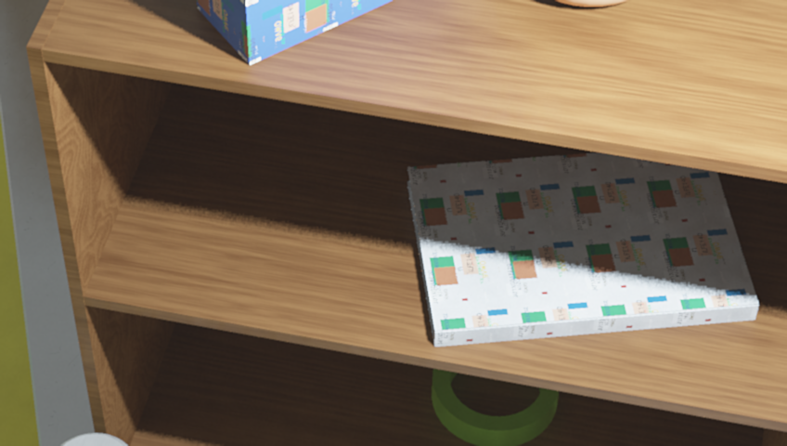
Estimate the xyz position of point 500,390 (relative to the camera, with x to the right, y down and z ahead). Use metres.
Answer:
(0.088, 0.138, 1.557)

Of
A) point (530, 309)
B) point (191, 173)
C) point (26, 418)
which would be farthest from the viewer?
point (26, 418)

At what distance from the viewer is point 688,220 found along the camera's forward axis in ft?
4.42

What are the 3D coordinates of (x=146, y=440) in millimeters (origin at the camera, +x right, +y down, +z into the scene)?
(-199, 175, 1518)

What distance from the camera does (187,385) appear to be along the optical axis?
1555 mm

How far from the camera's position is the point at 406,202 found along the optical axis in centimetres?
137.7

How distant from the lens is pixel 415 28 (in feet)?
3.79

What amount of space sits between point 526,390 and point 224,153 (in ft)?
1.11

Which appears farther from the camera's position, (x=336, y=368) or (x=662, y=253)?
(x=336, y=368)

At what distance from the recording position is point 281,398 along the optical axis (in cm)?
154.8

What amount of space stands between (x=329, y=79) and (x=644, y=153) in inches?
7.54

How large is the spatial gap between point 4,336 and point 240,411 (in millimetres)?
1141

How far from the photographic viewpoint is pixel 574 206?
135.4cm

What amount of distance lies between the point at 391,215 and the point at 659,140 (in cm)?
31.7

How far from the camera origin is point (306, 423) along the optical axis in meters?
1.53

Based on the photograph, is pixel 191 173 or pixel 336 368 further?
pixel 336 368

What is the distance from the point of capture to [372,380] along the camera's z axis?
5.123 ft
